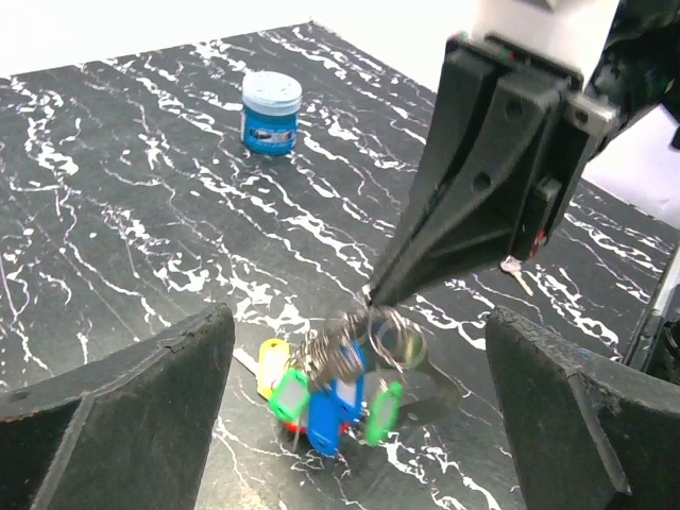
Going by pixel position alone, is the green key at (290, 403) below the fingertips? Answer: yes
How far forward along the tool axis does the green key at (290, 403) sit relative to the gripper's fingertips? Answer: approx. 0.8in
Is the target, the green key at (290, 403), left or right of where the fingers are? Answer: left
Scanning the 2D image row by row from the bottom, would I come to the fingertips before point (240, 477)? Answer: no
